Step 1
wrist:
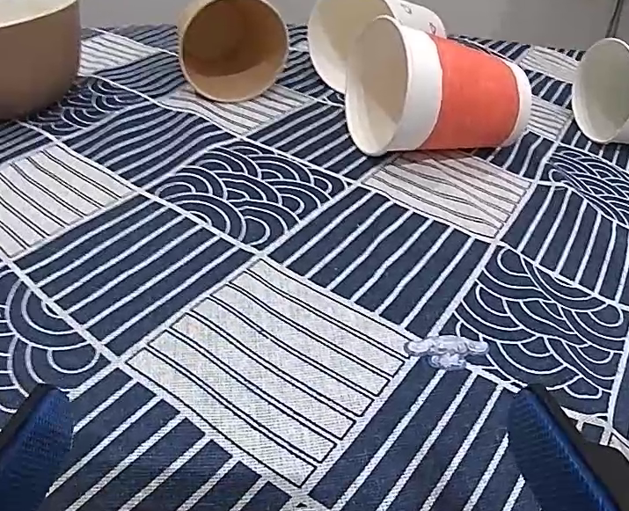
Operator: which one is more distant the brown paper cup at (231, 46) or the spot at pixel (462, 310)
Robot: brown paper cup at (231, 46)
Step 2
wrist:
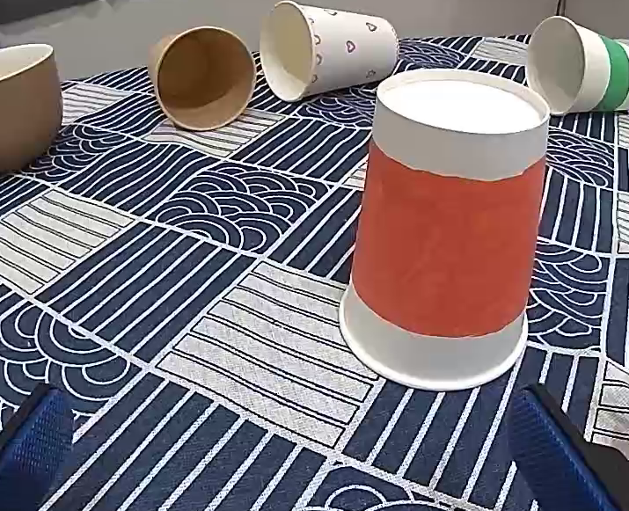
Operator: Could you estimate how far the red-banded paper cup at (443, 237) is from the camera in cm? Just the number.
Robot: 15.0
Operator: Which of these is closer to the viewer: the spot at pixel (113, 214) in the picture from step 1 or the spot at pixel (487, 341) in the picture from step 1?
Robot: spot at pixel (487, 341) in the picture from step 1
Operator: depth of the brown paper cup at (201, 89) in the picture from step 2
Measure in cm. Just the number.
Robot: 37.6
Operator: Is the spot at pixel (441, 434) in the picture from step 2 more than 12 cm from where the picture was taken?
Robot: Yes
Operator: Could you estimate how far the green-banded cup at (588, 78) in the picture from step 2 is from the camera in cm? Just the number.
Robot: 33.3
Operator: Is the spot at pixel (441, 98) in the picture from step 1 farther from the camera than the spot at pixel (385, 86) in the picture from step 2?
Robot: Yes
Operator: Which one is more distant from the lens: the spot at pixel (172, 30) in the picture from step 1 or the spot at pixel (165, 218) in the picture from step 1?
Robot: spot at pixel (172, 30) in the picture from step 1
